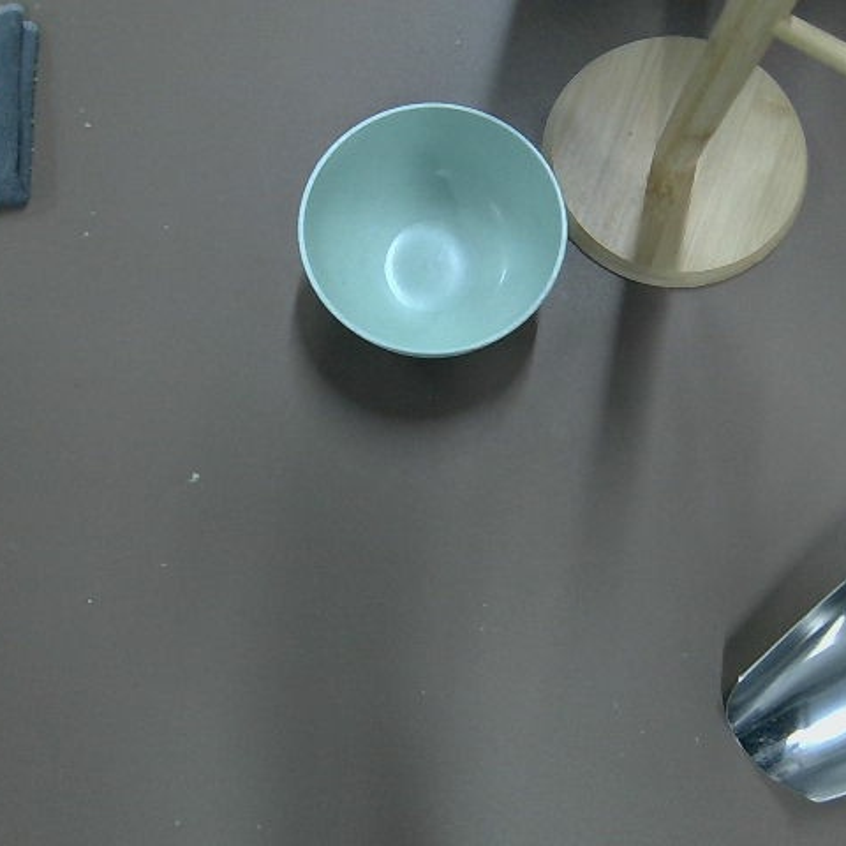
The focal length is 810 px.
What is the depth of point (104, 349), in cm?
45.5
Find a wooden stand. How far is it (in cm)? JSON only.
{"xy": [675, 145], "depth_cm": 43.1}
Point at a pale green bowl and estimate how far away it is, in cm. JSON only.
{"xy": [432, 221], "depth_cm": 45.5}
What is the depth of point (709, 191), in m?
0.455
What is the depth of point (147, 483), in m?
0.441
